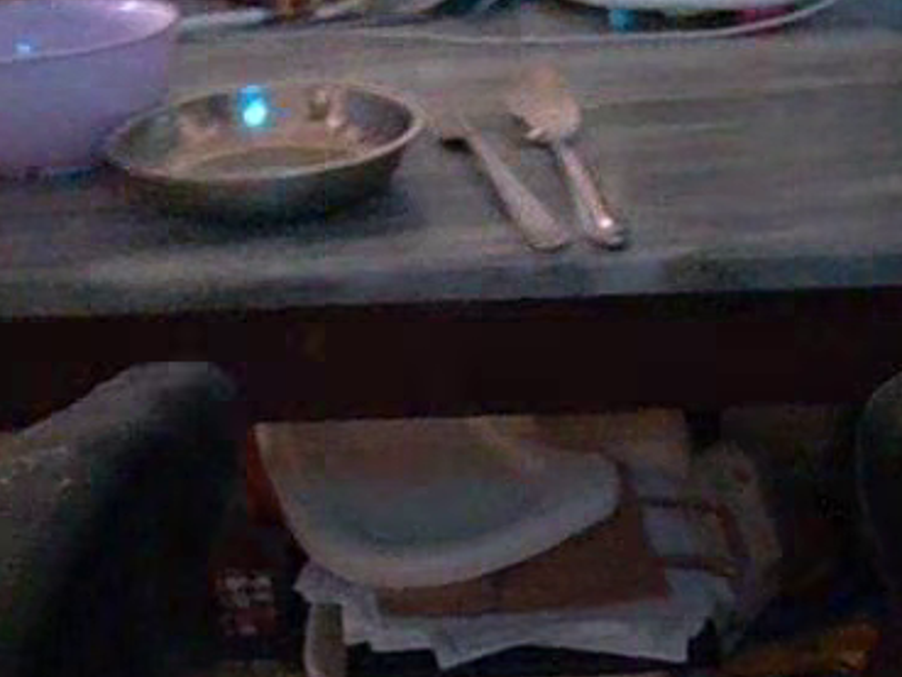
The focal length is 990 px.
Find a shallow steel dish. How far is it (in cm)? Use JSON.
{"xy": [245, 140], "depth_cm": 48.9}
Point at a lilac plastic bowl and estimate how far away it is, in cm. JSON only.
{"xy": [18, 86], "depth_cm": 42.7}
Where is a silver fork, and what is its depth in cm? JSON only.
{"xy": [539, 226], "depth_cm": 42.2}
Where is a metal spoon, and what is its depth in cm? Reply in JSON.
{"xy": [543, 103], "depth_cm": 52.6}
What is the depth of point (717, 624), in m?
0.885
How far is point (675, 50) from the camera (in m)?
0.685
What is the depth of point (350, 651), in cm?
82.3
